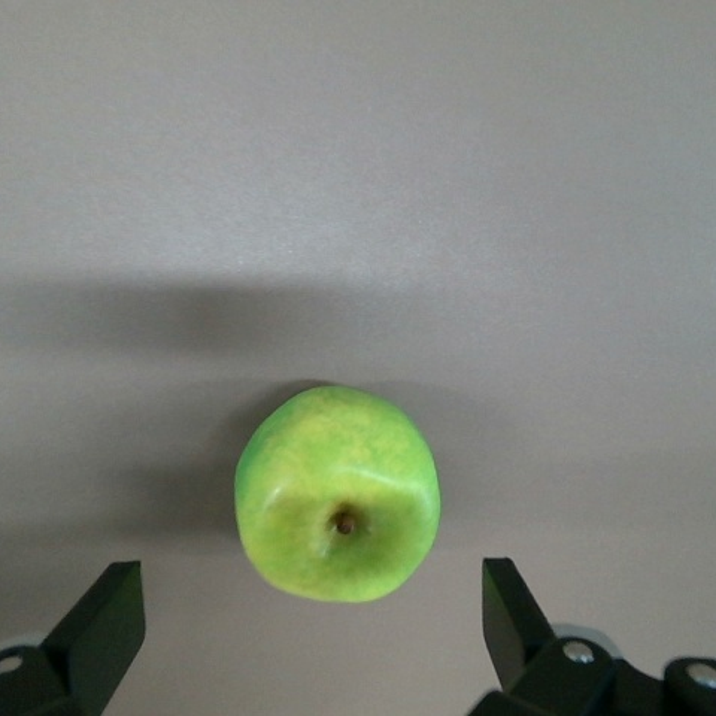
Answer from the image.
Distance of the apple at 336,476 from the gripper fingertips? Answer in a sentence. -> Distance from the claw tips to the apple at 336,476 is estimated at 0.042 m.
